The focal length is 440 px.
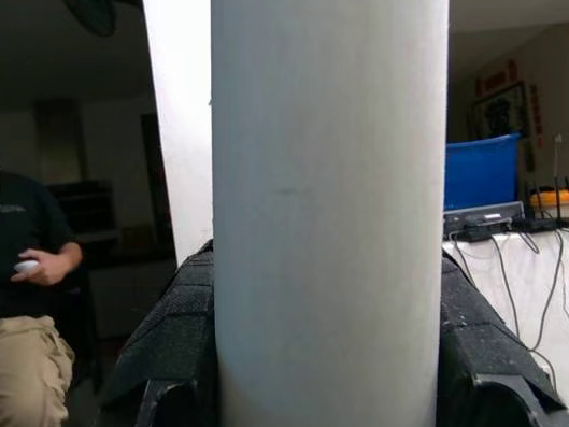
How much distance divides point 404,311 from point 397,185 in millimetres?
17

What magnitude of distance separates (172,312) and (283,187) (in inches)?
1.13

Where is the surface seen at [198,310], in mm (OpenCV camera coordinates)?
(-14, 15, 68)

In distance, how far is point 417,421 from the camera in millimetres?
62

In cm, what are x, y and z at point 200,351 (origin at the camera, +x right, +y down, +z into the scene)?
(-1.2, 2.0, 6.1)

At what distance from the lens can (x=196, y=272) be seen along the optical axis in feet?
0.245

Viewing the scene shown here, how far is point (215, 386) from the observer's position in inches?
2.50

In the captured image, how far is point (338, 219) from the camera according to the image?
5.5 centimetres

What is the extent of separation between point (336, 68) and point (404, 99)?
10mm

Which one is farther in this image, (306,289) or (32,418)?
(32,418)

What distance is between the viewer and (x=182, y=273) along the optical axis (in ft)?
0.246

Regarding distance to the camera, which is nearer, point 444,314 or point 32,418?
point 444,314

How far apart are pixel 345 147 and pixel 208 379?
0.123 feet

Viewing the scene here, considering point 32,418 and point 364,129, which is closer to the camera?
point 364,129

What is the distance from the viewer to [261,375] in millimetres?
58

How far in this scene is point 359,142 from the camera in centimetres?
5.5

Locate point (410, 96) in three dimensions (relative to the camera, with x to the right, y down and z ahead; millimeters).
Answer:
(17, -15, 57)

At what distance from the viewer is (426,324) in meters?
0.061

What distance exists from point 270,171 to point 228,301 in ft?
0.064

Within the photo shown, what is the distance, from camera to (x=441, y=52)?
0.060m
